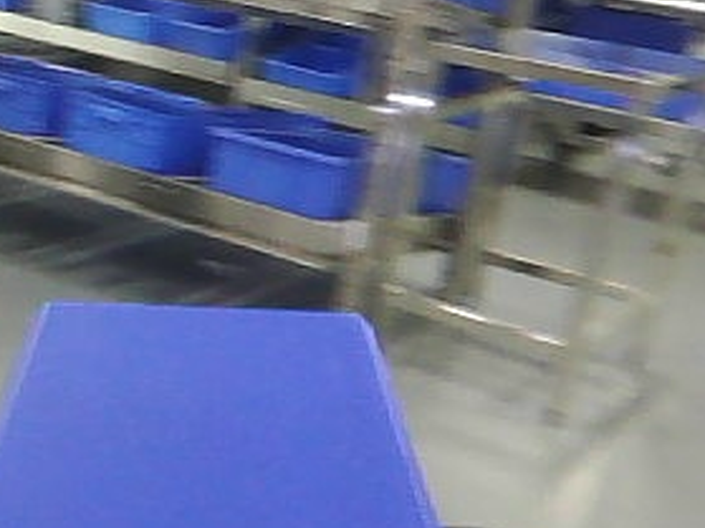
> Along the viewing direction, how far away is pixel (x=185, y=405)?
Approx. 13.3 centimeters.
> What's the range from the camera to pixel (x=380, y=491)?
Approx. 11.9 centimeters.
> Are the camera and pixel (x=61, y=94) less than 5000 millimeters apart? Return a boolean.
True
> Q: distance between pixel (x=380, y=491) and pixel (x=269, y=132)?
Approx. 305.2 centimeters.
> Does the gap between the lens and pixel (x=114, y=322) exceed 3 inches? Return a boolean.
True
